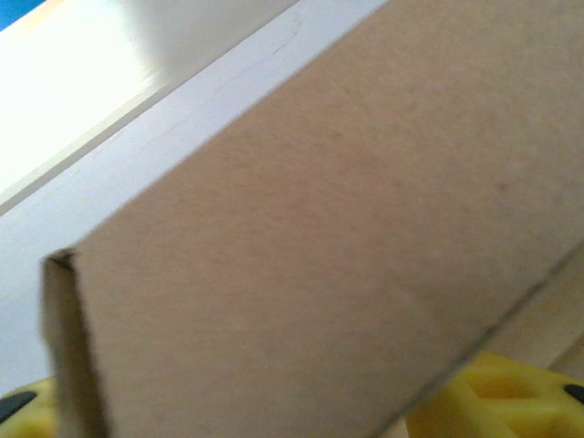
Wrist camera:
camera-nearest of pixel x=61, y=203 and pixel x=32, y=181 ... pixel x=61, y=203
depth of pixel x=232, y=26 ... 0.443 metres
measured depth of pixel x=112, y=54 ... 0.400 metres
depth to pixel x=25, y=155 ... 0.418 metres
lens-to-pixel x=117, y=159 distance ... 0.384 metres
pixel x=129, y=14 depth estimate ... 0.386 metres
